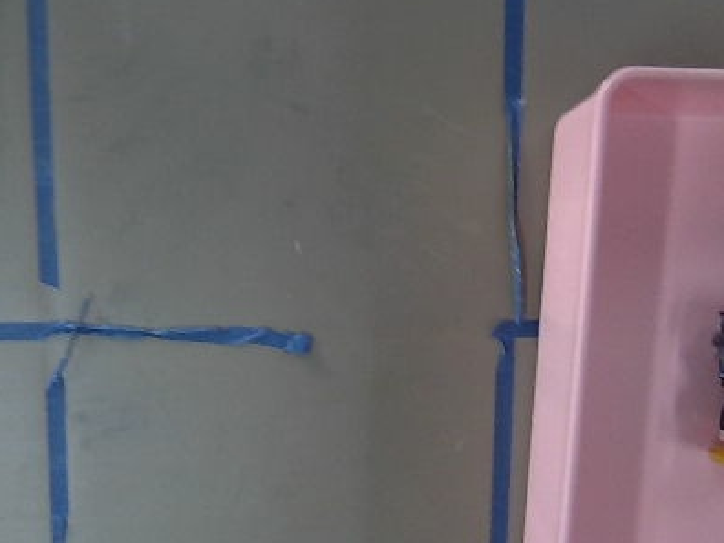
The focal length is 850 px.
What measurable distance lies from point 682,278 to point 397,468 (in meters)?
0.178

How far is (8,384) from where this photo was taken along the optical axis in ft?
1.441

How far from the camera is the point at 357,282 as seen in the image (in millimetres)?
437

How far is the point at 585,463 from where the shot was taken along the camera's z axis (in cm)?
44.8

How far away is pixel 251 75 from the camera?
42.4cm

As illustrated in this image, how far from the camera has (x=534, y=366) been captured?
443 millimetres

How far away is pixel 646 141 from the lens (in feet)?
1.415

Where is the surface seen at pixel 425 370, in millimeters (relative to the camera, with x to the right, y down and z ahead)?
(33, 52, 442)

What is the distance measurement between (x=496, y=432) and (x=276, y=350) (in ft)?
0.405

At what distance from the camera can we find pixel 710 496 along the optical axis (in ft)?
1.478

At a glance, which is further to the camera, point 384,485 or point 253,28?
point 384,485

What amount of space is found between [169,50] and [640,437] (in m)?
0.313

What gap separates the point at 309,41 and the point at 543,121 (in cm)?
12.3

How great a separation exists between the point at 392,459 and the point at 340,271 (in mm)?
104

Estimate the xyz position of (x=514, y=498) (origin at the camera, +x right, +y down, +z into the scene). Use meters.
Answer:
(0.081, 0.121, 0.450)

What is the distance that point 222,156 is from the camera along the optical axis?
0.429 meters

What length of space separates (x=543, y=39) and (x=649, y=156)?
0.260 feet

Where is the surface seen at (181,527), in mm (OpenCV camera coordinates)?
(-97, 138, 450)

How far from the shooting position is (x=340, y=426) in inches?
17.53
